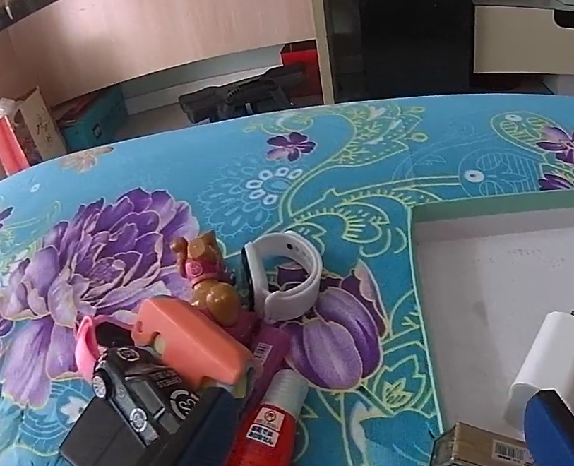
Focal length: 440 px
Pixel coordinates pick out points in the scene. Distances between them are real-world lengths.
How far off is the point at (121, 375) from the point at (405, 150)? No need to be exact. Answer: 27 centimetres
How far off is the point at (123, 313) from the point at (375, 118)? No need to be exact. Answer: 27 centimetres
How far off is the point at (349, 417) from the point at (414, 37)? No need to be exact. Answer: 119 centimetres
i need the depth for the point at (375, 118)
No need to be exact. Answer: 38 centimetres
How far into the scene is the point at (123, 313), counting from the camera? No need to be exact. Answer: 28 centimetres
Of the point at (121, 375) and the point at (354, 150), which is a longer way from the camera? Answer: the point at (354, 150)
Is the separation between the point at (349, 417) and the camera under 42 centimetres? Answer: yes
